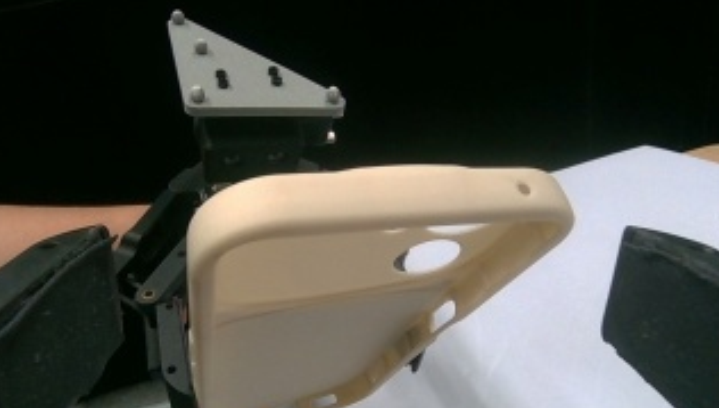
[request] Less than 67 centimeters between the lens and pixel (576, 37)? Format: JSON
[reply] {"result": false}
[request] Identify the one closer to the camera: pixel (488, 39) or pixel (226, 10). Format: JSON
[reply] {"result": "pixel (226, 10)"}
[request] Depth to pixel (526, 135), please. Give it in cm. Format: JSON
[reply] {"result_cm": 126.5}
[request] How far is pixel (622, 110) away from pixel (226, 10) in cm? Format: JSON
[reply] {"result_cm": 98.7}
[request] What's the camera depth reading for pixel (437, 374) in cm? Format: JSON
[reply] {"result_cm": 28.5}
[request] Using depth, how far is pixel (626, 379) from pixel (576, 37) in cm? Format: JSON
[reply] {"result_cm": 112.4}
[request] what depth is pixel (626, 379) at
Give it in cm. Format: JSON
[reply] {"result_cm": 26.2}
